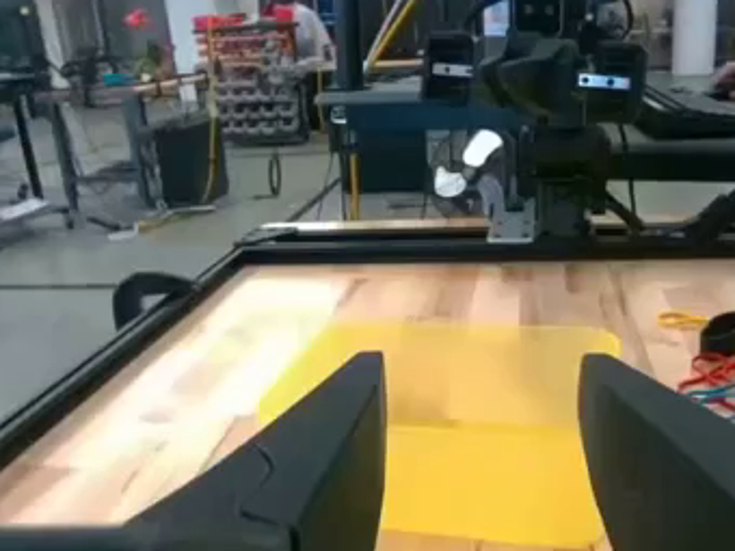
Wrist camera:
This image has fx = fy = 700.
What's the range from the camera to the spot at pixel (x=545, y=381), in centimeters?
Depth: 39.4 cm.

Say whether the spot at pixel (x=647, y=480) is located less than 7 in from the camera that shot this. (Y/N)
Y

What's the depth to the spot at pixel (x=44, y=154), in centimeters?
Estimated at 411.7 cm.

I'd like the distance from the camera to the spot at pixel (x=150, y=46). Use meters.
Looks like 4.170 m.

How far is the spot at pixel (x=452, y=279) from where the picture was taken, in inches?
24.7 in.

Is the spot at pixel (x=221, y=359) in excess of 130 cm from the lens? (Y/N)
N

